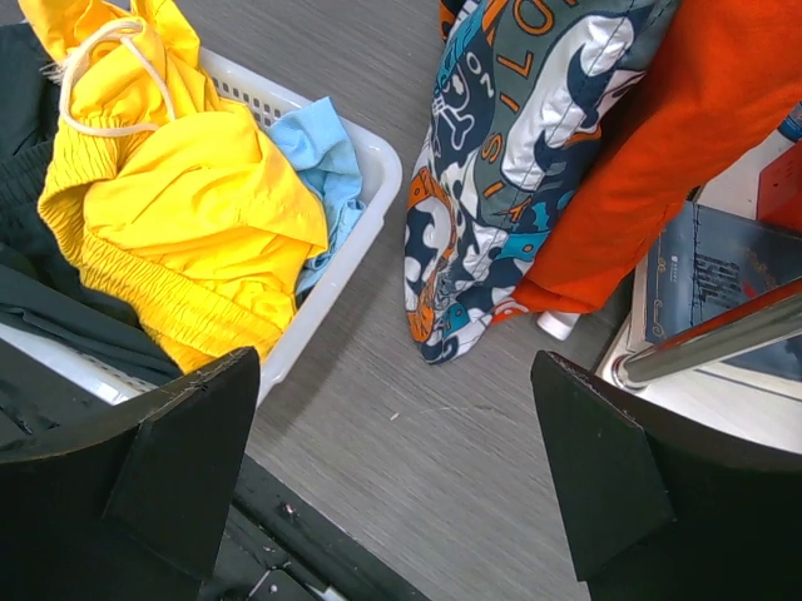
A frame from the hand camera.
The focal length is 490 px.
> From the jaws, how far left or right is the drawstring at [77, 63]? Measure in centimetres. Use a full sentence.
Measured left/right from the fingertips, the drawstring at [77, 63] sits 22 centimetres left.
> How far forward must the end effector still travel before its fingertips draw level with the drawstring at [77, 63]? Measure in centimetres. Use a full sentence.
Only counting the approach direction, the drawstring at [77, 63] is forward of the fingertip plane by 26 centimetres.
